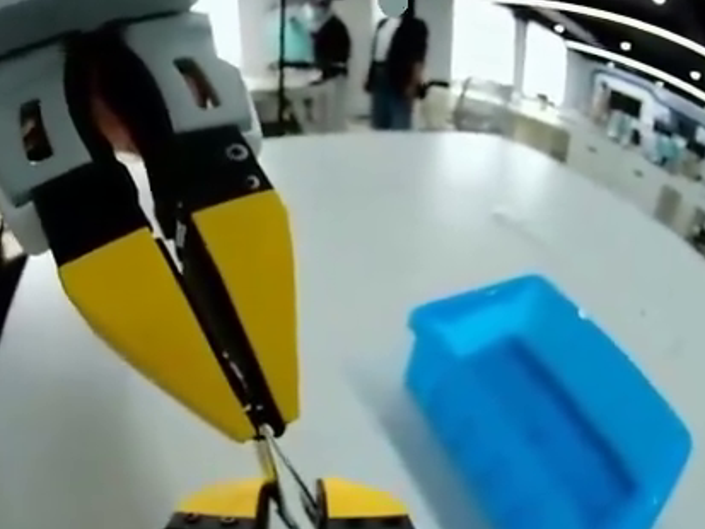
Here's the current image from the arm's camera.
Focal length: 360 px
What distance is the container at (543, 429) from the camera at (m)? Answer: 0.192
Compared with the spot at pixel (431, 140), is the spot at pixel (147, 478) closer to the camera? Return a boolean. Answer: True
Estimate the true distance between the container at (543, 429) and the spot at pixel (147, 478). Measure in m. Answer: 0.235
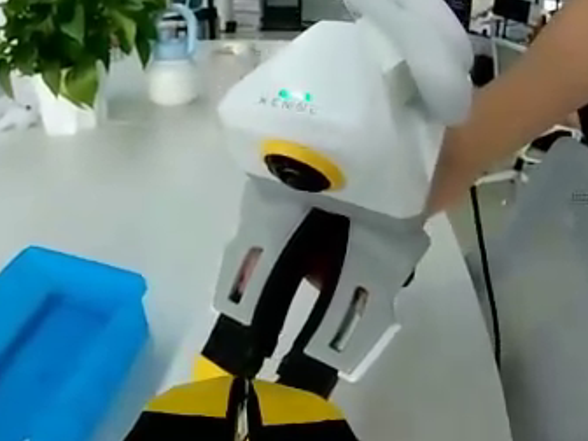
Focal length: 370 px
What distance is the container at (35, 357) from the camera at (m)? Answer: 0.219
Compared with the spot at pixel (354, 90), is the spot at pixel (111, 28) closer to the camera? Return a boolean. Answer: False
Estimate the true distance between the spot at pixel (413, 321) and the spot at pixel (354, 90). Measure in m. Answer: 0.243
